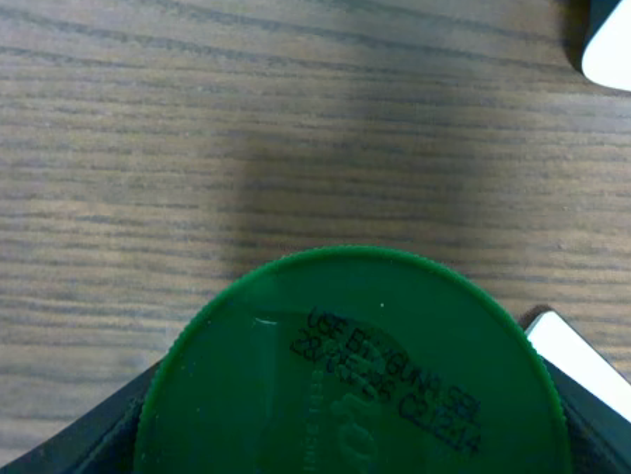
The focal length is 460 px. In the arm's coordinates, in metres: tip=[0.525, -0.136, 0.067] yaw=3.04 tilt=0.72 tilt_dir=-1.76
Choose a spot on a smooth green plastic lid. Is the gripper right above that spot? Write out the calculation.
Smooth green plastic lid: at (353, 366)
Spot straight below the gripper: (344, 382)
Offset right in the picture: about 0.000 m
Offset up in the picture: about 0.004 m
Picture right, in the arm's axes = (cos(yaw), sin(yaw)) = (cos(3.04), sin(3.04)) = (-0.995, 0.101)
Picture up, in the arm's axes = (-sin(yaw), cos(yaw)) = (-0.101, -0.995)
Move = offset right * picture right + offset up * picture up = 0.000 * (-0.995, 0.101) + 0.004 * (-0.101, -0.995) = (0.000, -0.004) m
Goal = tip + move = (0.525, -0.136) + (0.000, -0.004) = (0.525, -0.140) m
Length of the move = sqrt(0.000^2 + (-0.004)^2) = 0.004 m
Lined up (within 0.02 m)? 0.004 < 0.02, so yes
